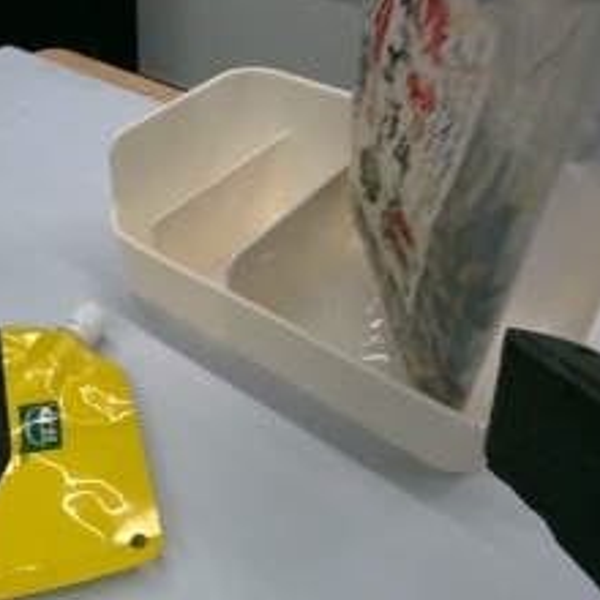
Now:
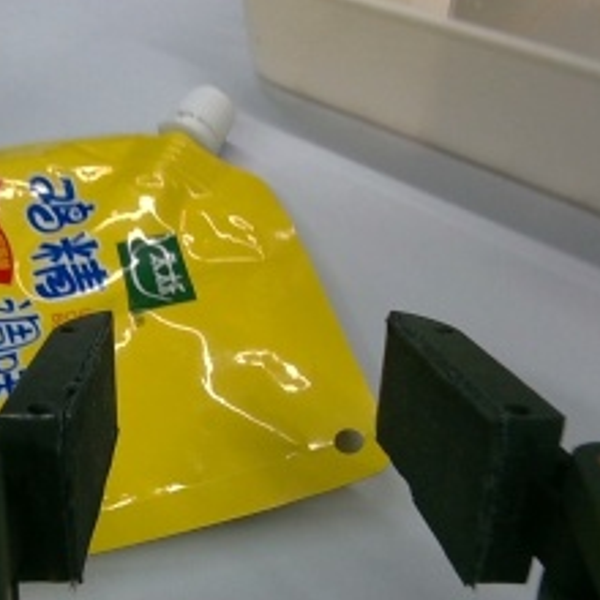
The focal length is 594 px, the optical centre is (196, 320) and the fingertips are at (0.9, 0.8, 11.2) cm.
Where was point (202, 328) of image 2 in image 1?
[65, 466]
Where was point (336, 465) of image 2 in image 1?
[129, 555]
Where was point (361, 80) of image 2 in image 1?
[187, 309]
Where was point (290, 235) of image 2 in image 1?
[130, 408]
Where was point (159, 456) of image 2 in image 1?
[24, 547]
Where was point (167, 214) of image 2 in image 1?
[54, 387]
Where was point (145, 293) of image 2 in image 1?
[32, 441]
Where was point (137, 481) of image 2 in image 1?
[8, 562]
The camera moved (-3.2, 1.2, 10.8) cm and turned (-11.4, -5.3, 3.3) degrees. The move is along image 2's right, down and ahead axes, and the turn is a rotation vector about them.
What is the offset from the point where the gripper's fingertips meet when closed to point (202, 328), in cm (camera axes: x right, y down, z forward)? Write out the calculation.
In image 1: (65, 466)
Lens distortion: small
Corrected for the turn = (65, 466) rotated by (11.4, 5.3, -3.3) degrees = (130, 349)
Shift in x = 130 − 202 = -72 px
Pixels from centre = 130 − 196 = -66 px
Depth = (focal length × move right − pixels from centre × move ahead) / shift = (594 × (-3.2) − (-66) × 10.8) / (-72) = (-1900.8 − (-712.8)) / (-72) = -1188 / (-72) = 16.5 cm
Right of the camera = (x − centre x) × depth / focal length = (202 − 196) × 16.5 / 594 = 0.2 cm
Down from the camera = (y − centre y) × depth / focal length = (328 − 320) × 16.5 / 594 = 0.2 cm
From the fingertips = (right, down, depth) − fingertips = (0.2, 0.2, 16.5) − (0.9, 0.8, 11.2) = (-0.7, -0.6, 5.3) cm
Between the fingers? no
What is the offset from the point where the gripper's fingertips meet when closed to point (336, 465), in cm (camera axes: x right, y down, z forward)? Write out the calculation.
In image 1: (129, 555)
Lens distortion: small
Corrected for the turn = (129, 555) rotated by (11.4, 5.3, -3.3) degrees = (196, 428)
Shift in x = 196 − 336 = -140 px
Pixels from centre = 196 − 196 = 0 px
Depth = (focal length × move right − pixels from centre × move ahead) / shift = (594 × (-3.2) − 0 × 10.8) / (-140) = (-1900.8 − 0) / (-140) = -1900.8 / (-140) = 13.6 cm
Right of the camera = (x − centre x) × depth / focal length = (336 − 196) × 13.6 / 594 = 3.2 cm
Down from the camera = (y − centre y) × depth / focal length = (465 − 320) × 13.6 / 594 = 3.3 cm
From the fingertips = (right, down, depth) − fingertips = (3.2, 3.3, 13.6) − (0.9, 0.8, 11.2) = (2.3, 2.5, 2.4) cm
Between the fingers? no
